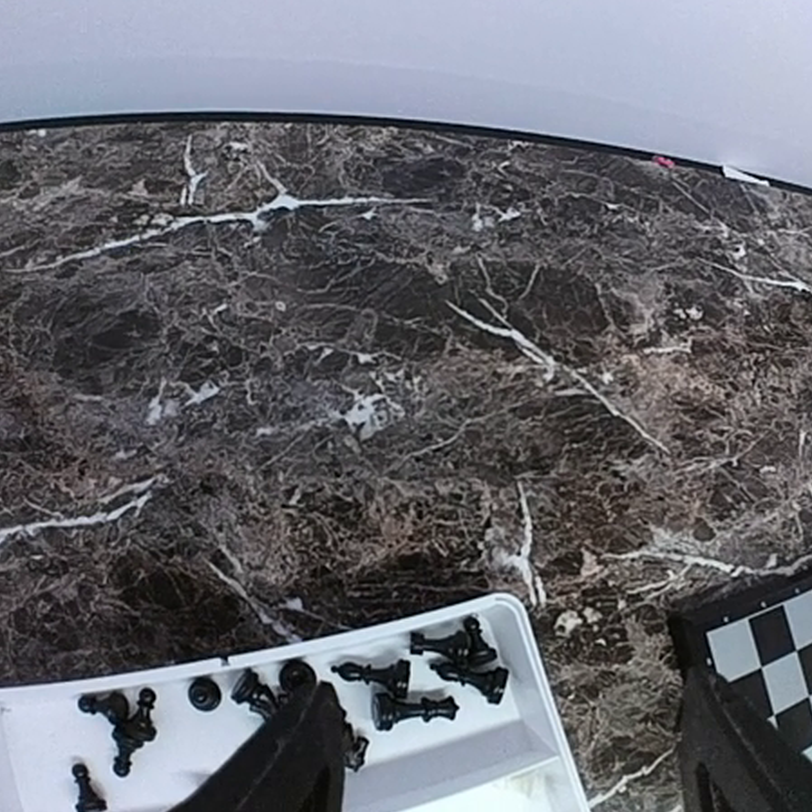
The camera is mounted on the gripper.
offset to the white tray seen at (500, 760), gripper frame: left: 0.2 cm / down: 19.1 cm / forward: 10.7 cm
